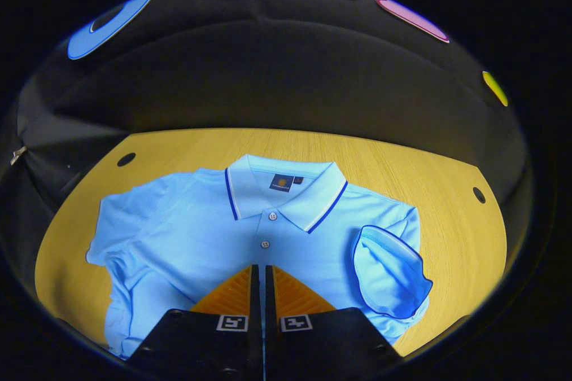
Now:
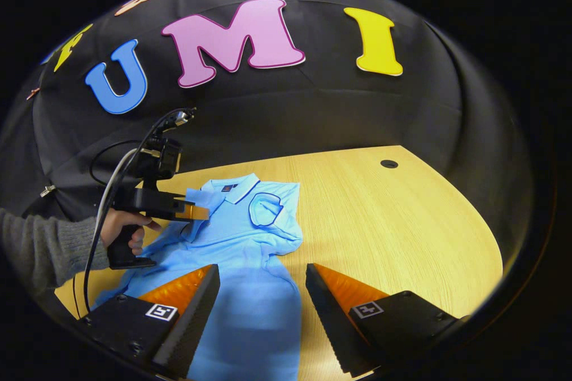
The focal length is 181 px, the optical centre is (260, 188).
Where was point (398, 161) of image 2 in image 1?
[484, 195]
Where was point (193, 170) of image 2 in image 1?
[212, 127]
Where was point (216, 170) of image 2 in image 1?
[255, 136]
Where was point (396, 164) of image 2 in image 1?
[483, 198]
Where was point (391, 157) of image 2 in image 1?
[478, 186]
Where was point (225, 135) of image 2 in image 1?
[291, 79]
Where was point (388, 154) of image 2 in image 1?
[475, 180]
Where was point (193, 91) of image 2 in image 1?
out of view
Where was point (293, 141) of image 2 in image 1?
[391, 121]
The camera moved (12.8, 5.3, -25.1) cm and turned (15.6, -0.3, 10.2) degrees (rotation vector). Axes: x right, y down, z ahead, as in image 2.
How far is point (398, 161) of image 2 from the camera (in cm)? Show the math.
Same point in image 1: (484, 195)
Lens distortion: too large to triangulate
Depth ≈ 40.6 cm
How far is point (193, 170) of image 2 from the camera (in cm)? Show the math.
Same point in image 1: (212, 127)
Lens distortion: too large to triangulate
Depth ≈ 64.7 cm
